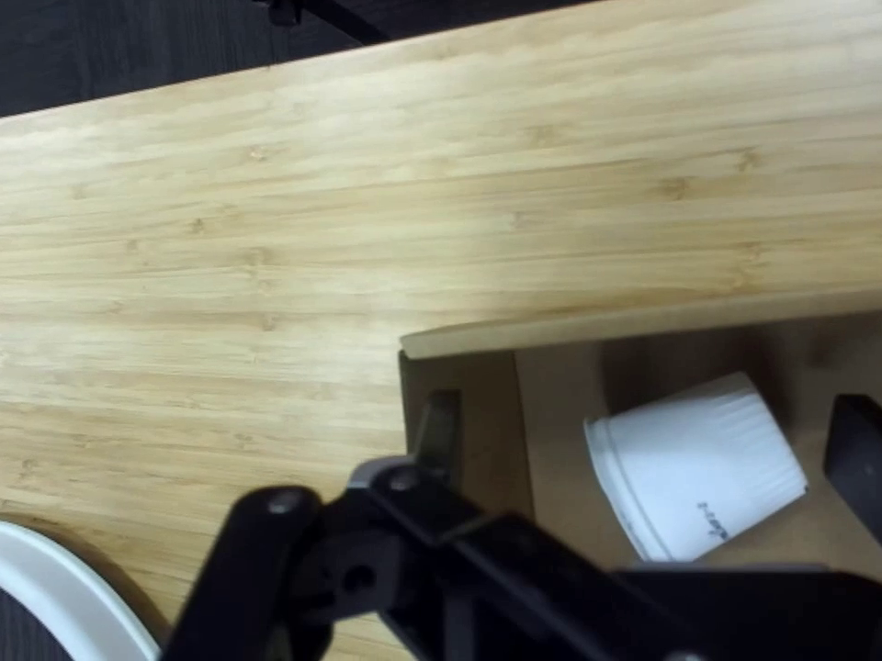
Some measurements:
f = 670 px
Q: Estimate the white paper cup at (698, 473)'s real width, not how big it looks in the image. I need it in centimetres.
A: 4.7 cm.
